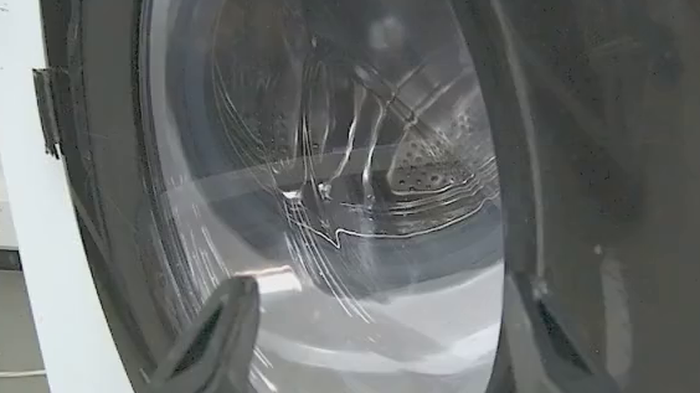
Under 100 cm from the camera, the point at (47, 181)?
yes
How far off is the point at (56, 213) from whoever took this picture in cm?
approx. 50.8 cm
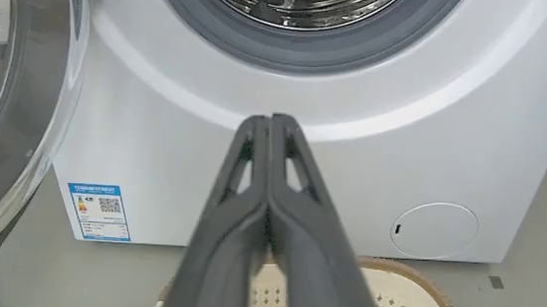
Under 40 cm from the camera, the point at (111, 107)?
no
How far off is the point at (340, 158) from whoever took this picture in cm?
approx. 57.8 cm
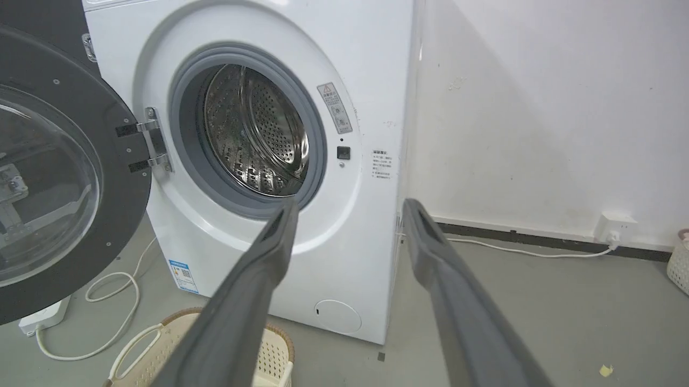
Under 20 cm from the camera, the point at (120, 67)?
no
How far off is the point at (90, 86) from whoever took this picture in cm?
approx. 43.3 cm
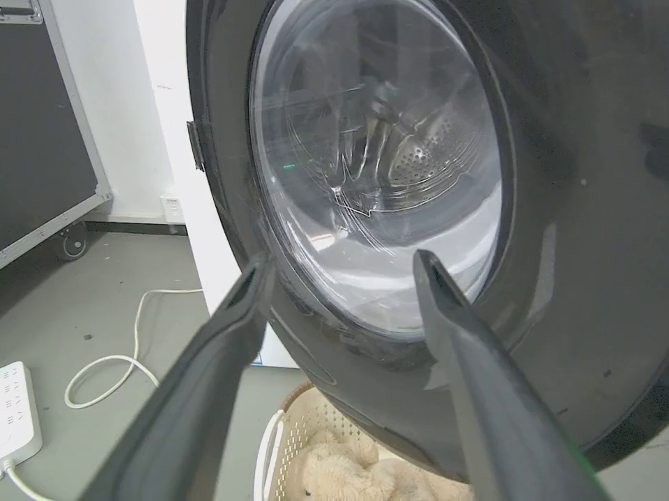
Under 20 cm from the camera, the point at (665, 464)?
no
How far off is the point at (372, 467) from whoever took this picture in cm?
approx. 41.5 cm
